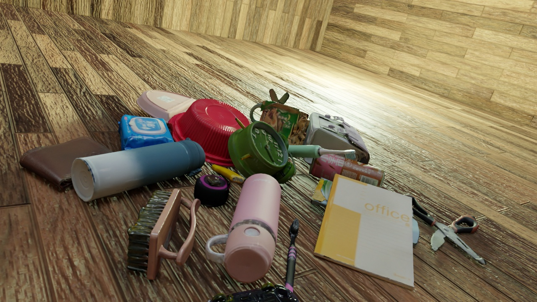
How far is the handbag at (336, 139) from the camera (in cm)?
92.5
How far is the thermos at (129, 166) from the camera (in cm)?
62.7
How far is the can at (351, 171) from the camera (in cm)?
80.1
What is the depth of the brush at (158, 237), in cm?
49.5
